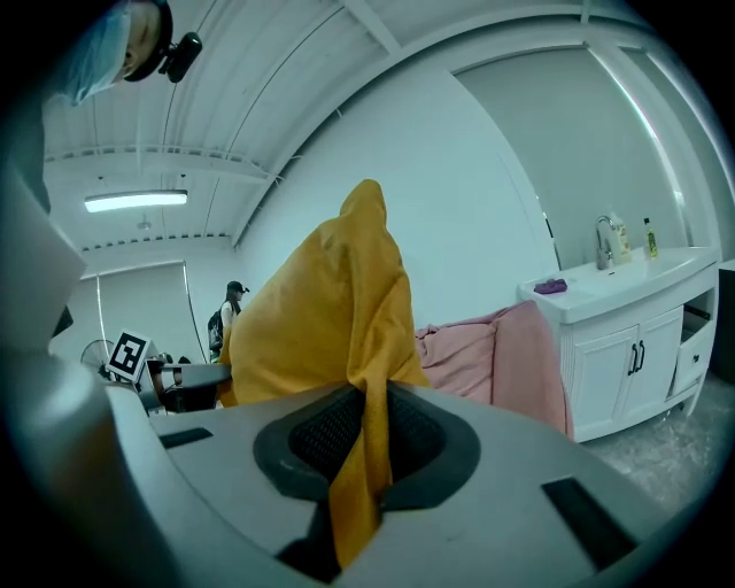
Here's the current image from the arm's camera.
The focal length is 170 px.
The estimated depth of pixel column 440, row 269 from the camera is 40.4in.
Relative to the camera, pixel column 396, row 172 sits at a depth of 42.1in.
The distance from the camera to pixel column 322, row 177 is 58.0in.
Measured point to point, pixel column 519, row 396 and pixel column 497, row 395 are 2.4in apart.
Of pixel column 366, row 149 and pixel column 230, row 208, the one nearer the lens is pixel column 366, row 149.
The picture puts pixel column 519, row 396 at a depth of 10.6in.
